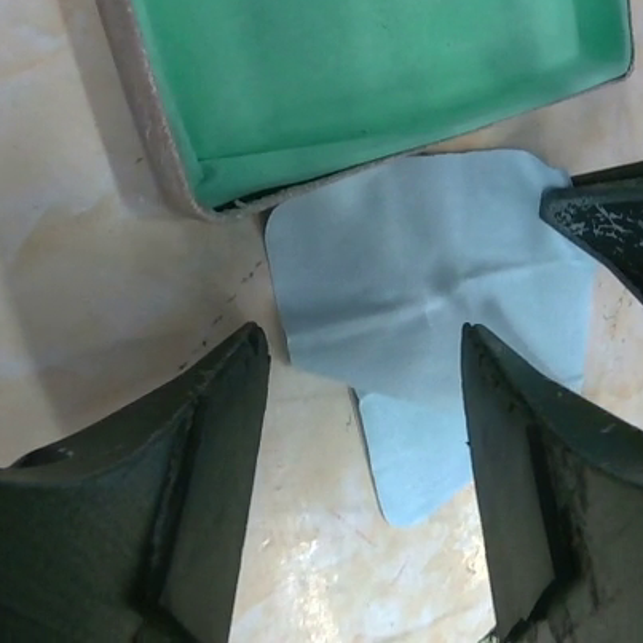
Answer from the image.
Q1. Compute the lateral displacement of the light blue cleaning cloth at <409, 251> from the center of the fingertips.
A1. right by 13 mm

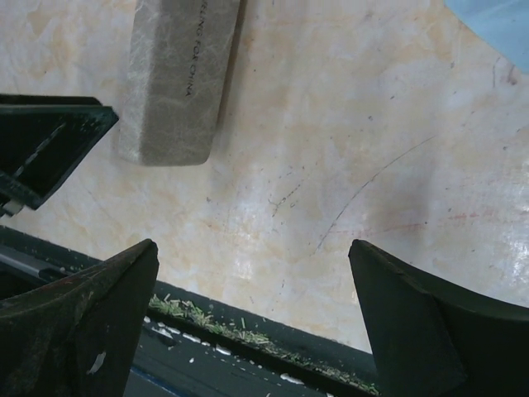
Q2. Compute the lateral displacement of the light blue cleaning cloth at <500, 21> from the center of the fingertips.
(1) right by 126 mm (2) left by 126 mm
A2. 1

